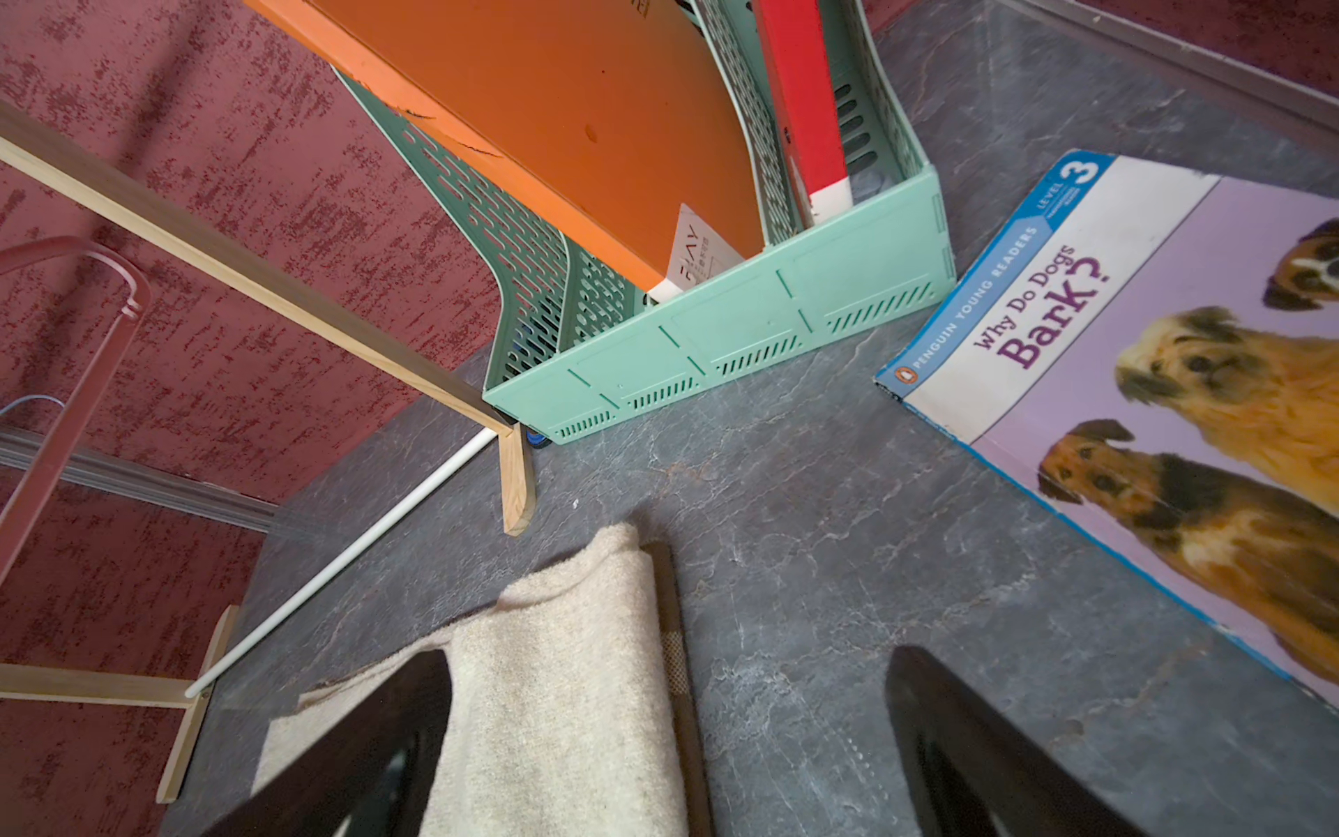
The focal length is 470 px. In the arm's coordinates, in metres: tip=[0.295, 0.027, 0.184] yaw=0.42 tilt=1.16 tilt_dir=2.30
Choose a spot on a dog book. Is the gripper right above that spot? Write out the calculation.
Dog book: pixel (1160, 363)
Where the gripper would land: (882, 723)
Error right in the picture: about 0.147 m
Error up in the picture: about 0.121 m
Picture right, in the arm's axes = (cos(yaw), sin(yaw)) = (cos(0.42), sin(0.42)) = (0.913, 0.408)
Picture up, in the arm's axes = (-sin(yaw), cos(yaw)) = (-0.408, 0.913)
Move = error right * picture right + error up * picture up = 0.147 * (0.913, 0.408) + 0.121 * (-0.408, 0.913) = (0.085, 0.170) m
Target = tip + move = (0.295, 0.027) + (0.085, 0.170) = (0.380, 0.197) m
Length of the move = sqrt(0.085^2 + 0.170^2) = 0.190 m
Lined up (within 0.02 m)? 0.190 >= 0.02, so no
